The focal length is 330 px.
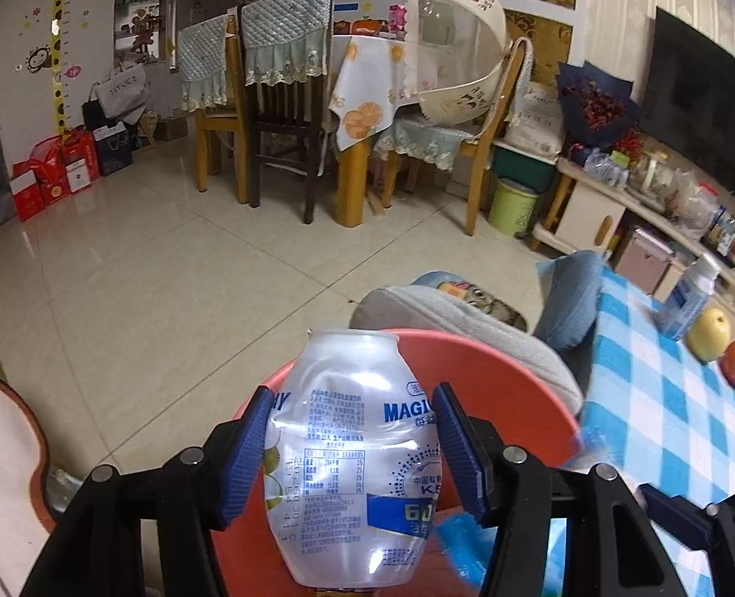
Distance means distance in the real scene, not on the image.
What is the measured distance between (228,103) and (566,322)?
1.425 meters

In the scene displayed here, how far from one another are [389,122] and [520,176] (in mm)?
678

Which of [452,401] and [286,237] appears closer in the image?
[452,401]

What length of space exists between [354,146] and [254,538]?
47.42 inches

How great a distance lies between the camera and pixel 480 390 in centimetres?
20.6

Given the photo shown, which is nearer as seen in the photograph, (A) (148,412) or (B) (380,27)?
(A) (148,412)

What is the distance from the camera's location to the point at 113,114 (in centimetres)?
173.0

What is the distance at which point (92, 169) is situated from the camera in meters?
1.697

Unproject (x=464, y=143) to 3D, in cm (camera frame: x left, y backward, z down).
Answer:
(-38.9, -116.7, -61.9)

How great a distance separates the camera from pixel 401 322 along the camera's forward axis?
31.2 centimetres

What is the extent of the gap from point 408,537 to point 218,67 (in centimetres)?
148.8

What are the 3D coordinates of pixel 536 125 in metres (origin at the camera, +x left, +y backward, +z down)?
(-0.775, -1.195, -0.789)

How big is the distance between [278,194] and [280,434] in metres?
1.597

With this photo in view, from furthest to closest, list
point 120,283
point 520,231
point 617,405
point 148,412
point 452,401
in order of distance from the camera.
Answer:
point 520,231 → point 120,283 → point 148,412 → point 617,405 → point 452,401

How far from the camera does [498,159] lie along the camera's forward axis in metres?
1.345

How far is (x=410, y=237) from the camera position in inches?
52.83

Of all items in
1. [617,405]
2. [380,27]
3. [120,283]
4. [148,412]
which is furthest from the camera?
[380,27]

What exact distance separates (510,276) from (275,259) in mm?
904

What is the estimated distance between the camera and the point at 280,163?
131.7 centimetres

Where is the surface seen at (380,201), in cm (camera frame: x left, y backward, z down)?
(-6.2, -152.7, -46.7)

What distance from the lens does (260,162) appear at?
1327 mm

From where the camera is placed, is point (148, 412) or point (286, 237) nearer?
point (148, 412)

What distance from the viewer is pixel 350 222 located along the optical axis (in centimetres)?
133.2
